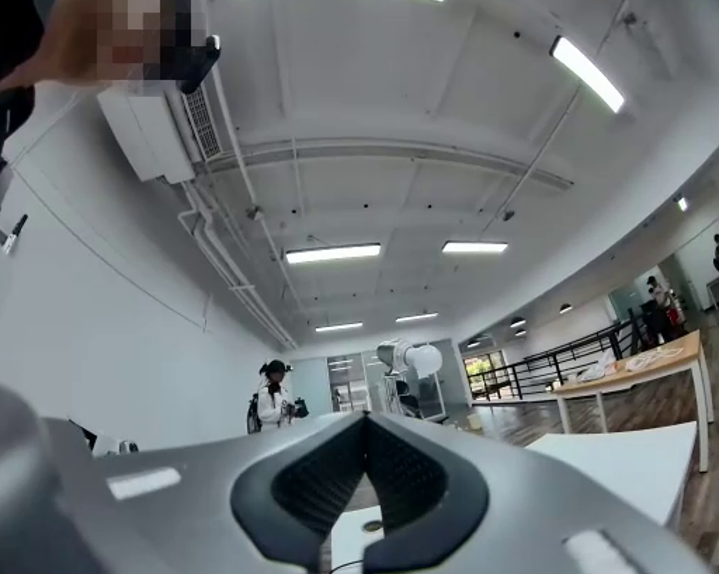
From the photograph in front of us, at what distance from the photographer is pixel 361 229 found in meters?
3.45

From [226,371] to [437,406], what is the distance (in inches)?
196.25

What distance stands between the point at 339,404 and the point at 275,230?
443.7 cm

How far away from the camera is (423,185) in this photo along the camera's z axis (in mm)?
2809

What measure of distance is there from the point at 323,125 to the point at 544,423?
189.34 inches

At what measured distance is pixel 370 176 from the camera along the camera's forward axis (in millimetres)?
2589

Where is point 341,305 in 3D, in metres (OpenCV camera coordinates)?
(-0.505, 0.518, 6.008)

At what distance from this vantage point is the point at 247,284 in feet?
9.17

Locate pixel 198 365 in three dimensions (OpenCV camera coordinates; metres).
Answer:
(-2.035, 0.936, 2.186)

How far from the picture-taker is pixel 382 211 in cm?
318.6

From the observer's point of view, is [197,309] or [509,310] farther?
[509,310]

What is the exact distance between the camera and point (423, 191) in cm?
290.3

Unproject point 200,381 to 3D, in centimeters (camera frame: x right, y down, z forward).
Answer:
(-201.3, 112.3, 213.5)

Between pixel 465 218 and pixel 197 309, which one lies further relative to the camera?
pixel 465 218

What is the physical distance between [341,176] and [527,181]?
2787 millimetres

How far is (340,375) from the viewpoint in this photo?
533.5 centimetres

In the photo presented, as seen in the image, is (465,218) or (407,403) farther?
(465,218)

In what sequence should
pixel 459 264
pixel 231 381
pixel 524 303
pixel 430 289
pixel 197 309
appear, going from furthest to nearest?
pixel 430 289 > pixel 459 264 > pixel 524 303 > pixel 231 381 > pixel 197 309

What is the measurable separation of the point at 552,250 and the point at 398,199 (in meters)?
3.04

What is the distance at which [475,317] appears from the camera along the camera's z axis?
5.53m

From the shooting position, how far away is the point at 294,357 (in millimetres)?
5709

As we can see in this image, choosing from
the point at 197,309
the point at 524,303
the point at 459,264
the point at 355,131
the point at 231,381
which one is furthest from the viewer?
the point at 459,264

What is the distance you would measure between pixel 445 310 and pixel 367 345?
2.51 meters
